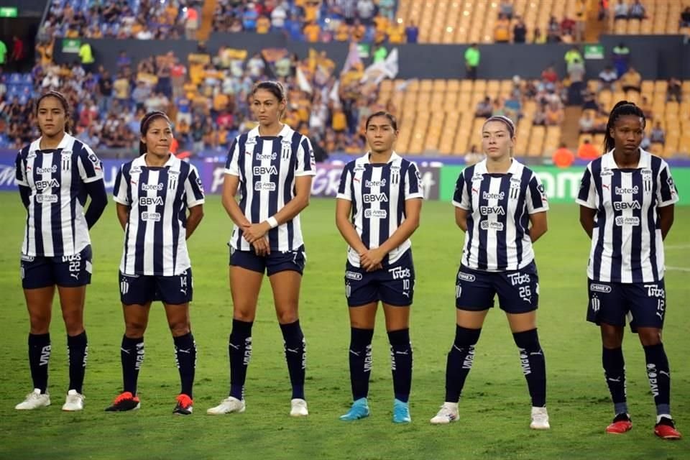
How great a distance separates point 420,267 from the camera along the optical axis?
109 feet

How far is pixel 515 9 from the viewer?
71.6 meters

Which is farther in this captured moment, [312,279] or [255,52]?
[255,52]

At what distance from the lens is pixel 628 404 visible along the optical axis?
53.8 feet

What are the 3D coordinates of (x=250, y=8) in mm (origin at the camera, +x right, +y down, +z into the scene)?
(-2884, -6743, 71687)

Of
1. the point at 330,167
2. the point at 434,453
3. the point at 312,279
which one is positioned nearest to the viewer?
the point at 434,453

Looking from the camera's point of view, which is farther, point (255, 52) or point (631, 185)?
point (255, 52)

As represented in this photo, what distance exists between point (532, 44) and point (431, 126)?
388cm

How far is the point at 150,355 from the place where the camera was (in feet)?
65.8

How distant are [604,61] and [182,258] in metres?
51.1

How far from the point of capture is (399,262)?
15.2 meters

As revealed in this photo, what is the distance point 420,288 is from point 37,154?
1374 centimetres

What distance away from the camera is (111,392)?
16.9m

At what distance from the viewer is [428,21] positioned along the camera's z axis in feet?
236

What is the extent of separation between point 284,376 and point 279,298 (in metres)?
2.90

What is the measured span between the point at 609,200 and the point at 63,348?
301 inches

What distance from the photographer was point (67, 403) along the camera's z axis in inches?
615

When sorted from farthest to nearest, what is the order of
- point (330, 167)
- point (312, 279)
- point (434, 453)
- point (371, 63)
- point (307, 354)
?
point (371, 63) > point (330, 167) > point (312, 279) > point (307, 354) > point (434, 453)

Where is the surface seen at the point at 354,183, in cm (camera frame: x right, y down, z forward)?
(6, -30, 1539)

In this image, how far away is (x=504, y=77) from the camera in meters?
67.5

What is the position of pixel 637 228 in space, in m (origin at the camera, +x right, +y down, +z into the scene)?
(1.80, -0.01, 14.45)

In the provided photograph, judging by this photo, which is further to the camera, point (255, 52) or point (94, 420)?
point (255, 52)

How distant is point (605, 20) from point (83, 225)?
180 ft
